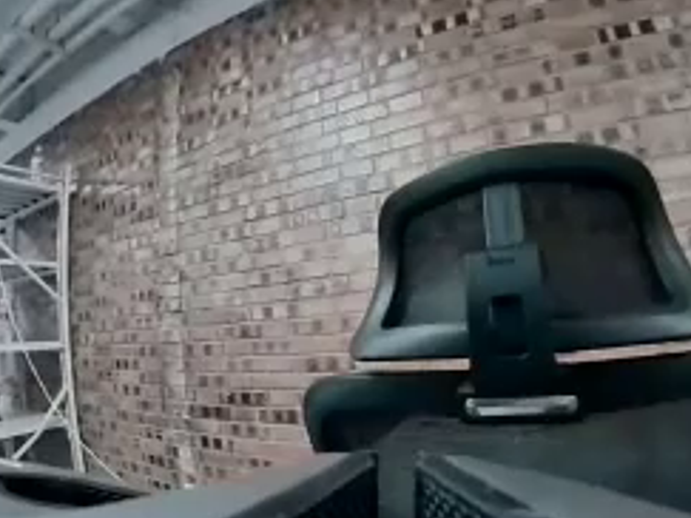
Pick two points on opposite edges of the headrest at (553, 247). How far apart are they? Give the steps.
Real size ≈ 29.0 cm
Edges: (379, 259), (674, 240)
Size in pixels = √((674 − 379)² + (259 − 240)²) = 296 px
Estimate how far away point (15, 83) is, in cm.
203.5
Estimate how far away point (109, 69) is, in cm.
201.0
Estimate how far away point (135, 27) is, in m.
1.95
